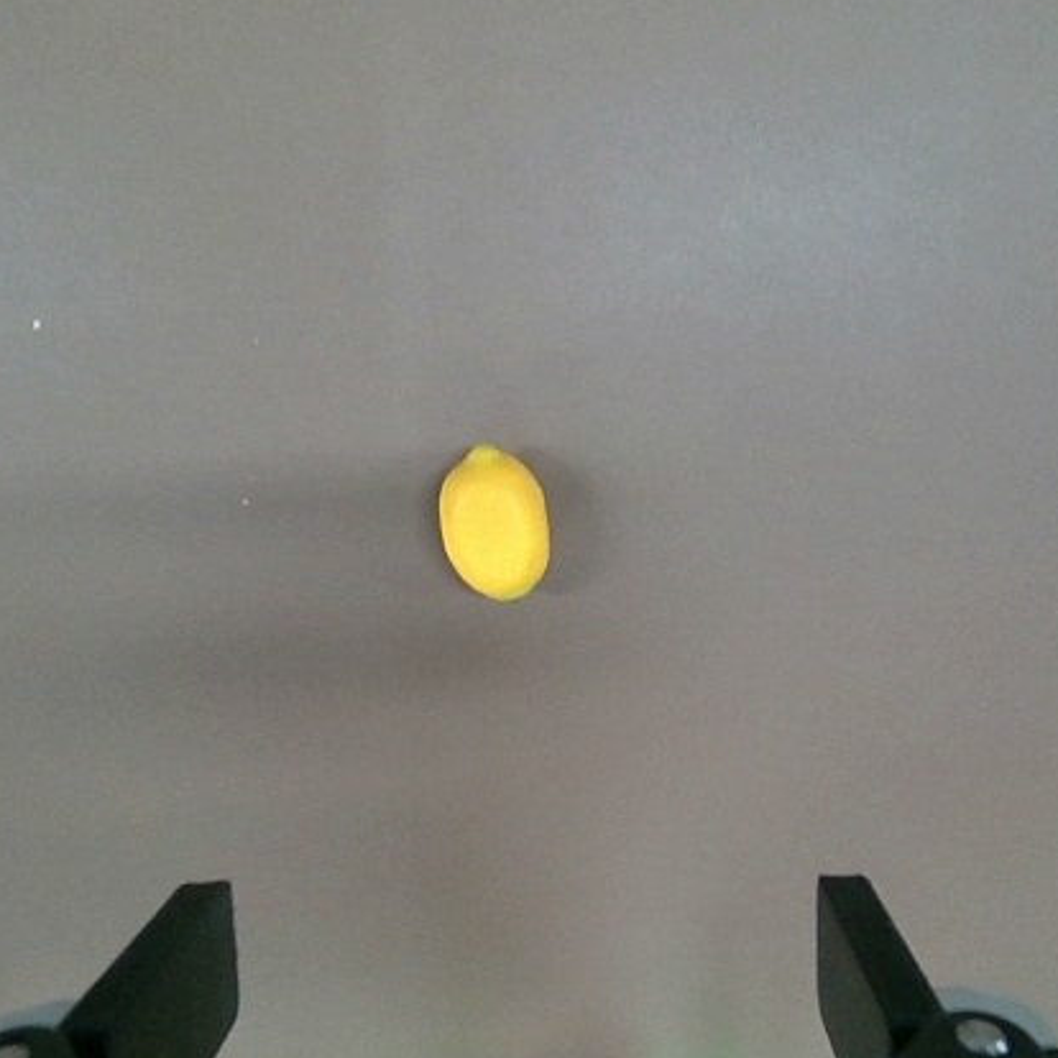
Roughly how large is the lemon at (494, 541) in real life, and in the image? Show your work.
True span ≈ 8.6 cm
Opposite edges: (494, 448), (494, 599)
Span in pixels = 599 − 448 = 151 px
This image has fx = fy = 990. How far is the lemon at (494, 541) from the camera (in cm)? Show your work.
Distance from the camera = focal length × true span ÷ span in pixels = 990 × 8.6 ÷ 151 = 56.4 cm
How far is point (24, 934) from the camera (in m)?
0.669
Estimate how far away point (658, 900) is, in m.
0.655
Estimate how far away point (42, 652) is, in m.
0.628
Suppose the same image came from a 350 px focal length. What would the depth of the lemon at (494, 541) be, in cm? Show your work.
Distance from the camera = focal length × true span ÷ span in pixels = 350 × 8.6 ÷ 151 = 19.9 cm
